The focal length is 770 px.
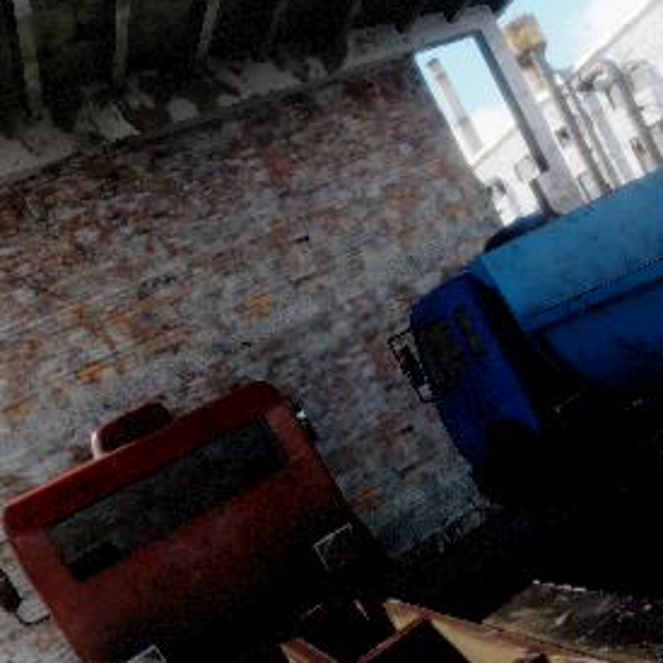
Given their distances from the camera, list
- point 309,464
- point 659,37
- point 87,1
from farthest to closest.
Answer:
1. point 659,37
2. point 87,1
3. point 309,464

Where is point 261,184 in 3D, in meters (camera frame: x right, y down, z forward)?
(-0.93, -2.26, 13.07)

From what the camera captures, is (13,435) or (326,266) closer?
(13,435)

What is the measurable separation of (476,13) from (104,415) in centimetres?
914

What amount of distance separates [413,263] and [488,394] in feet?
16.3

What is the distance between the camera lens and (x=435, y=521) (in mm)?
12590

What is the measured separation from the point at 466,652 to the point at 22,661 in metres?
8.20

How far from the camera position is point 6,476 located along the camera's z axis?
36.9 ft

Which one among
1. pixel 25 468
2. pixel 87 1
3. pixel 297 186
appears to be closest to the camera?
pixel 87 1

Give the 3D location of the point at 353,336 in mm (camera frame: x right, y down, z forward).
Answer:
(468, 123, 12919)

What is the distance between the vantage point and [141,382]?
39.2ft

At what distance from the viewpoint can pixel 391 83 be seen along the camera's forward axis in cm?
1410

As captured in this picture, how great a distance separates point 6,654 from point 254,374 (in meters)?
4.90

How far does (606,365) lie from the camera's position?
714cm

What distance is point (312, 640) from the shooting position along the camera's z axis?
6575mm

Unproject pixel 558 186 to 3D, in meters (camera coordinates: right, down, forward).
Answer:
(4.16, -2.60, 13.72)

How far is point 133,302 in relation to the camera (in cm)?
1217

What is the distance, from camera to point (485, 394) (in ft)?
29.3

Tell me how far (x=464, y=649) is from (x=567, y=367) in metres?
3.84

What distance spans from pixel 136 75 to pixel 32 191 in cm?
216

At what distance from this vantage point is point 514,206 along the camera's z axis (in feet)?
149

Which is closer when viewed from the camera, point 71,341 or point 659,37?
point 71,341

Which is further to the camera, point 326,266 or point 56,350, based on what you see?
point 326,266
